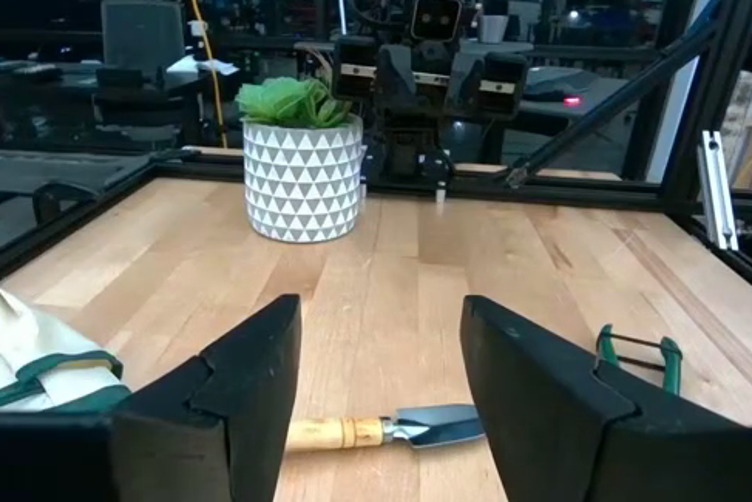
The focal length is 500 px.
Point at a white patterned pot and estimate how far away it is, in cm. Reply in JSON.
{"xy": [300, 161], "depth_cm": 51.6}
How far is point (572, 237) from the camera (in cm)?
60.0
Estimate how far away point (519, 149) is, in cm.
115.2
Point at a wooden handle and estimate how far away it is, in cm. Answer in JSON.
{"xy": [314, 433], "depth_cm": 29.0}
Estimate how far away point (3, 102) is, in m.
3.510
